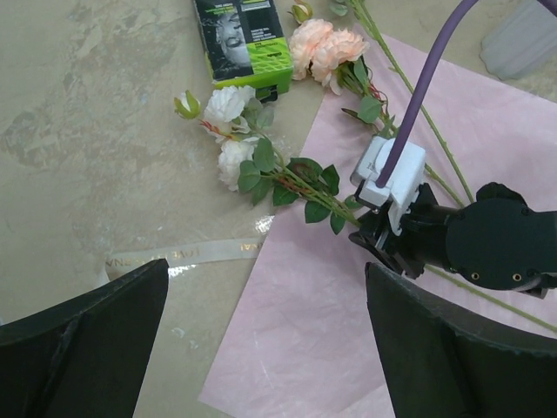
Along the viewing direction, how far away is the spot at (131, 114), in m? 0.428m
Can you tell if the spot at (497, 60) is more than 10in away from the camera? yes
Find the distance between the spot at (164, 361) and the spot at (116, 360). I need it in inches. 12.7in
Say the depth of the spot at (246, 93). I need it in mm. 383mm
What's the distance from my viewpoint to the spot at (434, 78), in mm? 479mm
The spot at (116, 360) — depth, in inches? 4.0in
